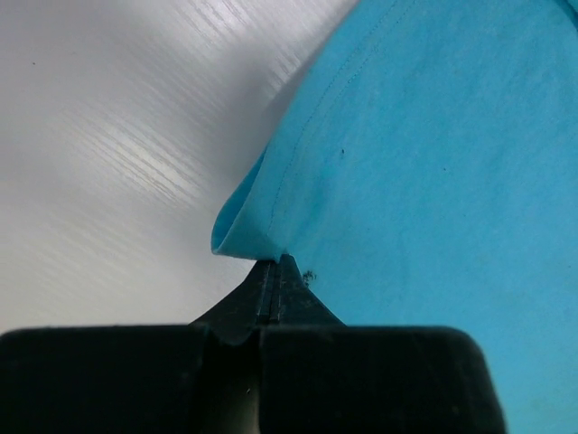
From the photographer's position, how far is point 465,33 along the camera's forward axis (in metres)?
0.161

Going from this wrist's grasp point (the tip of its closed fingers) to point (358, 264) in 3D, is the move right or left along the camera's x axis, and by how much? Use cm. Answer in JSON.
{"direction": "right", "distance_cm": 4.5}

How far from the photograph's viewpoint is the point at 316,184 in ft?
0.602

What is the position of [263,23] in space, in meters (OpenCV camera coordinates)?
(-0.012, -0.085, 0.151)

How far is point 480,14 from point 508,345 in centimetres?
21.3

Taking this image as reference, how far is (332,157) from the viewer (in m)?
0.179

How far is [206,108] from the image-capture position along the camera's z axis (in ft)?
0.529

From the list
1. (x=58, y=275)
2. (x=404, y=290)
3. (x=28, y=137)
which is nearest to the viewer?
(x=28, y=137)

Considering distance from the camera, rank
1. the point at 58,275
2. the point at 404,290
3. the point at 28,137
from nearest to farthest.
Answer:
the point at 28,137
the point at 58,275
the point at 404,290

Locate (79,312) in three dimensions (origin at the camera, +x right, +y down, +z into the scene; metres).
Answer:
(-0.117, 0.050, 0.194)

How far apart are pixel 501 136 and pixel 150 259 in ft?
0.646

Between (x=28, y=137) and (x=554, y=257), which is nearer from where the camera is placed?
(x=28, y=137)

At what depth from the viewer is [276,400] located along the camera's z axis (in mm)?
30

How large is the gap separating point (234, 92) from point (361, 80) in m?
0.060

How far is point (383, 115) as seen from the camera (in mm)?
174

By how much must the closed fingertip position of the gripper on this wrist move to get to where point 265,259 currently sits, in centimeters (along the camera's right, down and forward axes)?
(-0.4, -0.2, -1.6)

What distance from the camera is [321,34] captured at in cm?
15.6

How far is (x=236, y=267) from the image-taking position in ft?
0.642

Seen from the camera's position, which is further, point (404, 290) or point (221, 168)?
point (404, 290)

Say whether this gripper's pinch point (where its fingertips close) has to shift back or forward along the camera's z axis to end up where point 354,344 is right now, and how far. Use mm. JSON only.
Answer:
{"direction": "back", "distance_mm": 117}

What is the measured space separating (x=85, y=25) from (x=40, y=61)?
0.024 m

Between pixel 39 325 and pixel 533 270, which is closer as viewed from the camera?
pixel 39 325

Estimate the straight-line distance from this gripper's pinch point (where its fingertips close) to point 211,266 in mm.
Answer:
58

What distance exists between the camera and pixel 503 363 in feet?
0.831

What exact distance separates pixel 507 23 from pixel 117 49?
6.89 inches

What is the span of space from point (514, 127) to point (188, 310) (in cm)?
20.4

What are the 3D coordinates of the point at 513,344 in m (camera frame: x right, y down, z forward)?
(0.157, 0.087, 0.248)
